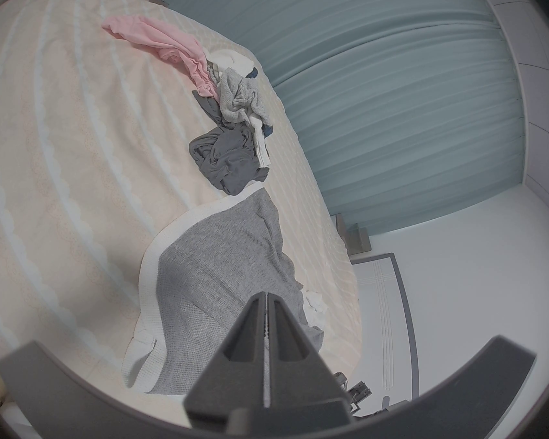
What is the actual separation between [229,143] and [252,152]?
0.233ft

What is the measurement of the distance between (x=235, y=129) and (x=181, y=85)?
18.1 cm

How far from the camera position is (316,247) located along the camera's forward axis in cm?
80.2

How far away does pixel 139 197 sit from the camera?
0.616ft

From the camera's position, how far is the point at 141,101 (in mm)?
197

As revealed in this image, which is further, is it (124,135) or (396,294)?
(396,294)

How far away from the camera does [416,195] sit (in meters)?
1.32

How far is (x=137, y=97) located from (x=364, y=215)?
187.2 centimetres

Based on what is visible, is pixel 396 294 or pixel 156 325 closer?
pixel 156 325

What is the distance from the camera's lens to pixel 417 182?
1.25m

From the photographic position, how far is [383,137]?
3.706ft

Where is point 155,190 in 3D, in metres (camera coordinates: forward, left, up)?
(0.210, 0.174, 0.040)

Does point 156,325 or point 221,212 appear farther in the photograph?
point 221,212

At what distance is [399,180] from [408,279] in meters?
0.86

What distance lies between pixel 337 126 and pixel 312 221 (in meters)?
0.86

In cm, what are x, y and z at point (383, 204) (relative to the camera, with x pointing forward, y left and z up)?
(149.6, -107.3, 13.4)

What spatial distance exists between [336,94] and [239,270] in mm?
1377

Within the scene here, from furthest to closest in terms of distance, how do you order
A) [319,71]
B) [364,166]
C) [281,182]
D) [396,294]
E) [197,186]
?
[364,166], [396,294], [319,71], [281,182], [197,186]

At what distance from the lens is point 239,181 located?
1.152 feet

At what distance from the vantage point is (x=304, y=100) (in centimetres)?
112.2

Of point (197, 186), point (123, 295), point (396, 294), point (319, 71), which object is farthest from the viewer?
point (396, 294)

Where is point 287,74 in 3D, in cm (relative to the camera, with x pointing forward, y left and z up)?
(101.6, -11.1, 109.7)

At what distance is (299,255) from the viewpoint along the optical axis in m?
0.60
